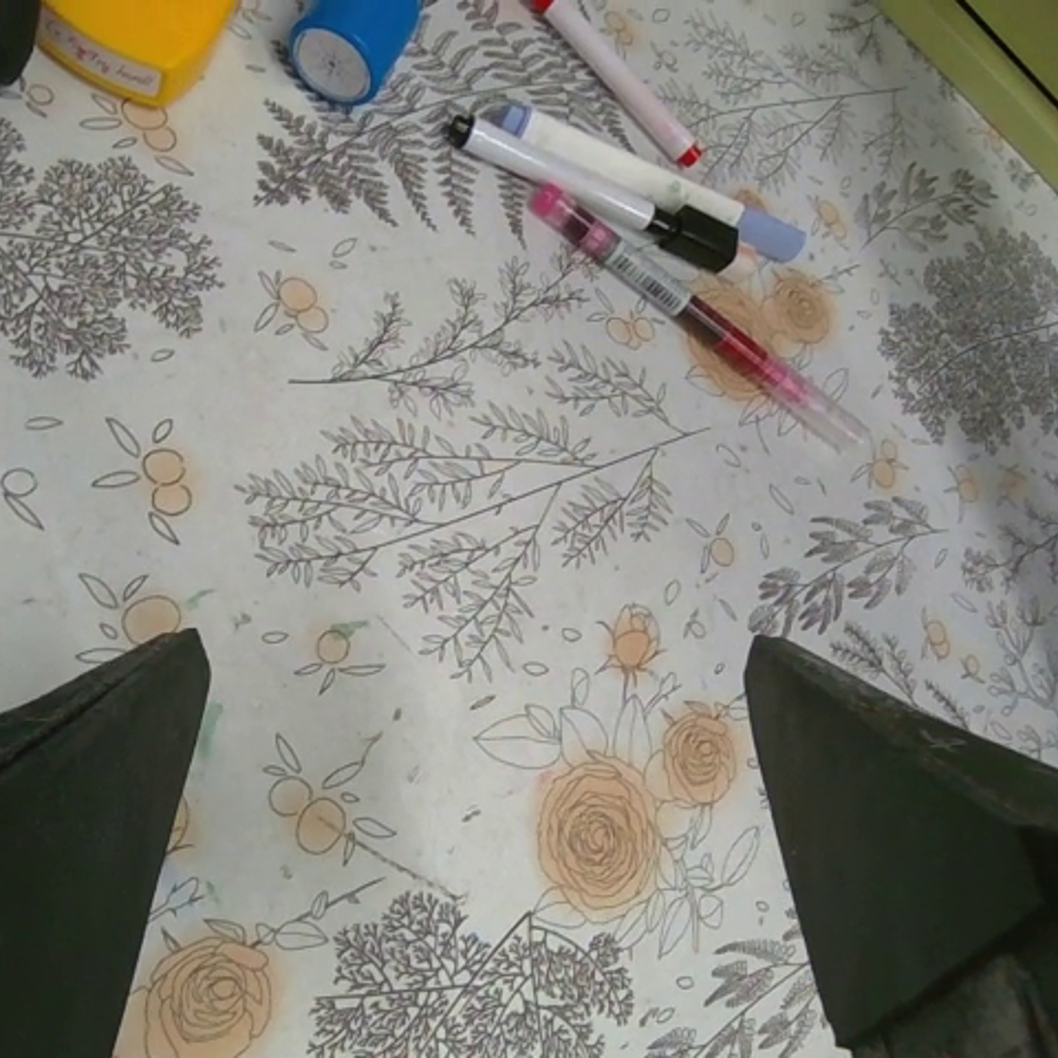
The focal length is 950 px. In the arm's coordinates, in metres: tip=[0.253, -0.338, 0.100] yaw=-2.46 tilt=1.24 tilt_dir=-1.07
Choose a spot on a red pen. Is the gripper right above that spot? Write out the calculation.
Red pen: pixel (587, 232)
Spot straight below the gripper: (295, 722)
Gap right in the picture ≈ 0.080 m
Gap up in the picture ≈ 0.156 m
Picture right, in the arm's axes = (cos(yaw), sin(yaw)) = (cos(-2.46), sin(-2.46)) = (-0.777, -0.630)
Picture up, in the arm's axes = (-sin(yaw), cos(yaw)) = (0.630, -0.777)
Move = gap right × picture right + gap up × picture up = 0.080 × (-0.777, -0.630) + 0.156 × (0.630, -0.777) = (0.036, -0.172) m
Goal = tip + move = (0.253, -0.338) + (0.036, -0.172) = (0.289, -0.510) m
Distance to move = √(0.036² + (-0.172)²) = 0.176 m
Lined up (within 0.02 m)? 0.176 ≥ 0.02, so no
